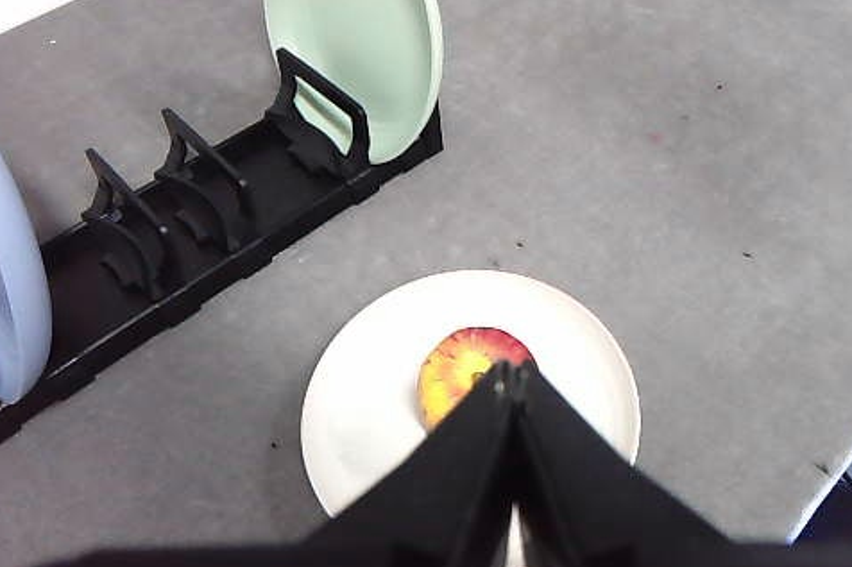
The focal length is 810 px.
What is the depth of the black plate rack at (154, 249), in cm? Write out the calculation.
True size ≈ 13.2 cm
Opposite edges: (87, 150), (195, 311)
Size in pixels = √((195 - 87)² + (311 - 150)²) = 194 px
Depth = focal length · true size / size in pixels = 810 · 13.2 / 194 = 55.1 cm
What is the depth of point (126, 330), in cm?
53.5
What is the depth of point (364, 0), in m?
0.609
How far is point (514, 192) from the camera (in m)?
0.637
